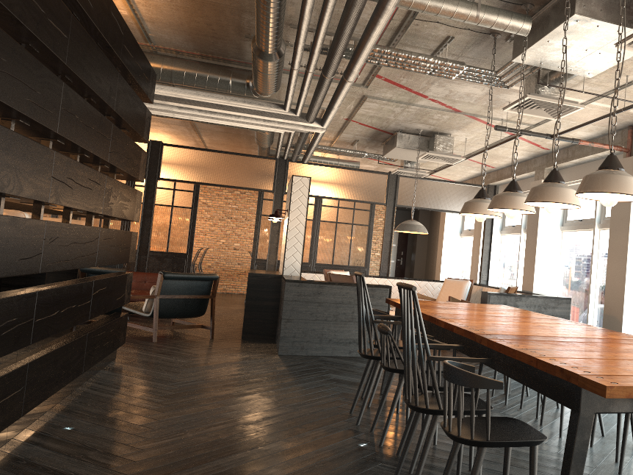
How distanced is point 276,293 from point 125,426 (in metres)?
4.10

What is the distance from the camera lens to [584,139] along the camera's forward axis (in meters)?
8.15

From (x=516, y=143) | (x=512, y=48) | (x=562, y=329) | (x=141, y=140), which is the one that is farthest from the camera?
(x=516, y=143)

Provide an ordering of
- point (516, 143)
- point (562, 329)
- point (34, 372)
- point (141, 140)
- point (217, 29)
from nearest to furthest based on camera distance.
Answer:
1. point (562, 329)
2. point (34, 372)
3. point (217, 29)
4. point (141, 140)
5. point (516, 143)

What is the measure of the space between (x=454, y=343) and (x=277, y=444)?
1.20 metres

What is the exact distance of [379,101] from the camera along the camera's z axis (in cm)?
776

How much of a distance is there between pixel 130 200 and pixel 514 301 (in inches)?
169

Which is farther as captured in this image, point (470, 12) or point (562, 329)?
point (470, 12)

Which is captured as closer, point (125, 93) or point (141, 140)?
point (125, 93)

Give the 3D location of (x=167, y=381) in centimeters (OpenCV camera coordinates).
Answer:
(-114, 117, 553)

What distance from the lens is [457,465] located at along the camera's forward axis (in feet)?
10.2

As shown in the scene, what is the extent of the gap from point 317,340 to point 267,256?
4276mm

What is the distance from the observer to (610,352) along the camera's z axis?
8.54ft

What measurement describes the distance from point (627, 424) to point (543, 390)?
1.30m

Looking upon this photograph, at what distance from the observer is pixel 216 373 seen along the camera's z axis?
592 cm

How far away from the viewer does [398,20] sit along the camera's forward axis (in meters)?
5.04

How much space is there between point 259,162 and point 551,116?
6.37 meters

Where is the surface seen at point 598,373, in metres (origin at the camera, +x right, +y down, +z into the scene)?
(0.99, 0.49, 2.02)

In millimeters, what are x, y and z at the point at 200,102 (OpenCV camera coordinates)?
(-1257, -1535, 7604)

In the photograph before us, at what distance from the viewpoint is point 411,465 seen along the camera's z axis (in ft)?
10.8

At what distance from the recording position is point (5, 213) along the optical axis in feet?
14.9

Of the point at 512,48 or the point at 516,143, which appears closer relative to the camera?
the point at 512,48

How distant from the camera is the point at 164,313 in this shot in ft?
25.8
